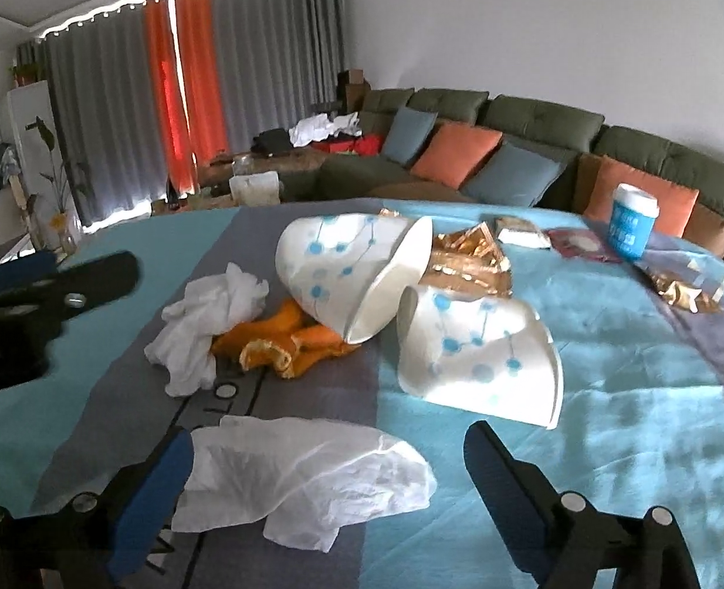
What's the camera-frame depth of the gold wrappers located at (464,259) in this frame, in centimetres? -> 24.1 centimetres
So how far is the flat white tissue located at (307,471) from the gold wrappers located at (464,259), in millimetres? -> 180 millimetres
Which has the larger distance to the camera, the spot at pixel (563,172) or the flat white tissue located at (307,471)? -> the spot at pixel (563,172)
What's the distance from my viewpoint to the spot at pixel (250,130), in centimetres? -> 337.3 centimetres
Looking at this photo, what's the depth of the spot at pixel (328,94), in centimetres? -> 351.6 centimetres
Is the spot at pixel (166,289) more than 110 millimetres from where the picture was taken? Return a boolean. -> true
